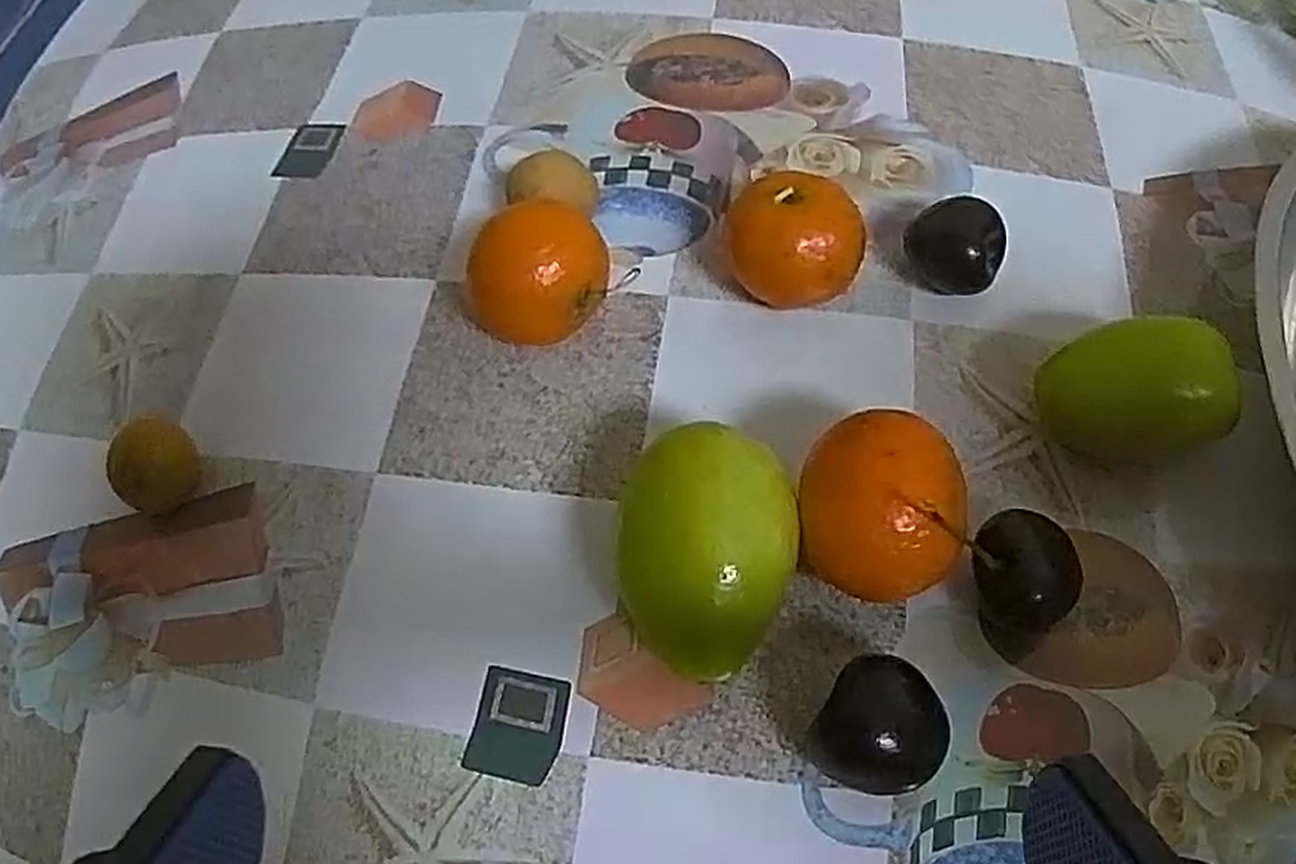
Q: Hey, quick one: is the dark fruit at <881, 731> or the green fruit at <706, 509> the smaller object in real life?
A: The dark fruit.
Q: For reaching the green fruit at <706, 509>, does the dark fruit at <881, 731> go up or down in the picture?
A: Up.
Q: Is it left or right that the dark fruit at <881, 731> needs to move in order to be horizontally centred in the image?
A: Left.
